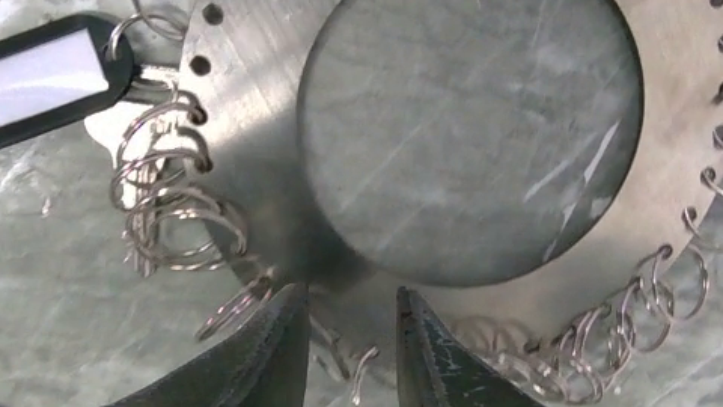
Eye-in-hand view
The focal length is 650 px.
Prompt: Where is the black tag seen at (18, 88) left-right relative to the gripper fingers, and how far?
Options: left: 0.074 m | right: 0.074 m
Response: left: 0.074 m

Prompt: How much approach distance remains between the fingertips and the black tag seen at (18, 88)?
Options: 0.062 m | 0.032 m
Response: 0.032 m

